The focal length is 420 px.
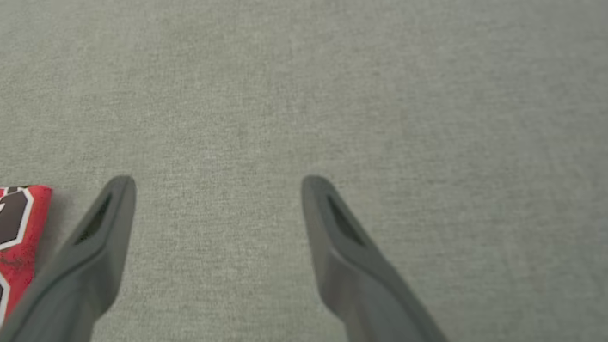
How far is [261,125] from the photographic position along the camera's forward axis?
0.757 feet

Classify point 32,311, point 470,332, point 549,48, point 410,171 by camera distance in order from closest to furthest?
point 32,311
point 470,332
point 410,171
point 549,48

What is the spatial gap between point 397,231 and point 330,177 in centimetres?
3.9

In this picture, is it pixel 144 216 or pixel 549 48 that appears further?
pixel 549 48

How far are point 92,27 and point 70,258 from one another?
0.29 metres

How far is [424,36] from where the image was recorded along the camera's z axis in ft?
0.85

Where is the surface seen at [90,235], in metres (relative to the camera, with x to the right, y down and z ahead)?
(-0.043, 0.013, 0.080)

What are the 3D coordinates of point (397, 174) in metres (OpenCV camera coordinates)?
(0.043, 0.002, 0.212)

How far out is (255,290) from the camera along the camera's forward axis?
18.9cm

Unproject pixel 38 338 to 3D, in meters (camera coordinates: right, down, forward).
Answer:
(-0.040, 0.026, 0.058)

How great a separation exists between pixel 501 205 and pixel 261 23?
0.576 feet

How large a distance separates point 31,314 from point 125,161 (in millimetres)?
175

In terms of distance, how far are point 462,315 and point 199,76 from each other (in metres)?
0.19

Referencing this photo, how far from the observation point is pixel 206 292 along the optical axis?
7.42 inches

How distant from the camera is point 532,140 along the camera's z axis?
219mm

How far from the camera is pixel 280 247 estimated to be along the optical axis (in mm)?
197

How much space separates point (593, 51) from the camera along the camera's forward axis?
0.25 meters

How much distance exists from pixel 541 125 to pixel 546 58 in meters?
0.04

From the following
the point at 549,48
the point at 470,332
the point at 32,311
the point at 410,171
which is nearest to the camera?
the point at 32,311

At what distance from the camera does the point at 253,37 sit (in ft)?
0.89

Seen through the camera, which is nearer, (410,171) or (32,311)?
(32,311)

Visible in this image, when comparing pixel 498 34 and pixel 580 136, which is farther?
pixel 498 34

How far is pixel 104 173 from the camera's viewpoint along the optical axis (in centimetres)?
22.0
